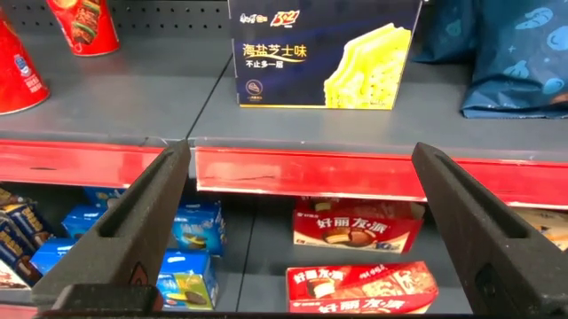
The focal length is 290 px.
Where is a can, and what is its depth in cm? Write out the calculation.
Position in the image: (83, 17)
Edge pixels: (62, 31), (110, 16)
Span in the image = √((110 - 62)² + (31 - 16)²) = 50 px
True span ≈ 7.2 cm
Distance from the camera = focal length · true span / span in the image = 290 · 7.2 / 50 = 41.8 cm
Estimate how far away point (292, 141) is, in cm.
29.3
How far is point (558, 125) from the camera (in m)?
0.320
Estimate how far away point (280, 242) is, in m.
0.730
